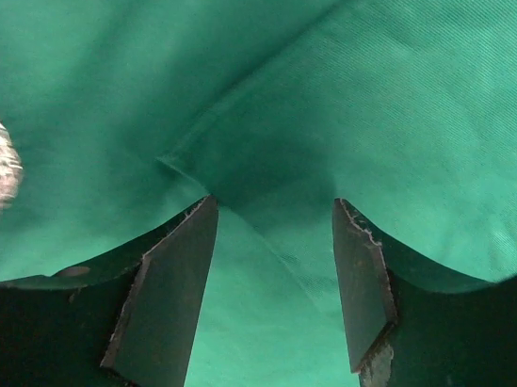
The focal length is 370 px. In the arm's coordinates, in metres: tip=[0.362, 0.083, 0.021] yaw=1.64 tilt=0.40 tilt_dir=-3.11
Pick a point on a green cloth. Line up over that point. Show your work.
Green cloth: pixel (400, 75)
Going straight down, the gripper lands at: (274, 199)
Offset right in the picture ≈ 0.045 m
Offset up in the picture ≈ 0.052 m
Picture right, in the arm's axes = (cos(yaw), sin(yaw)) = (cos(1.64), sin(1.64)) = (-0.069, 0.998)
Picture up, in the arm's axes = (-sin(yaw), cos(yaw)) = (-0.998, -0.069)
Move = offset right × picture right + offset up × picture up = 0.045 × (-0.069, 0.998) + 0.052 × (-0.998, -0.069) = (-0.055, 0.041) m
New position = tip + move = (0.362, 0.083) + (-0.055, 0.041) = (0.307, 0.124) m
Distance to move = √((-0.055)² + 0.041²) = 0.069 m
Lined up already (within 0.02 m)? 0.069 ≥ 0.02, so no
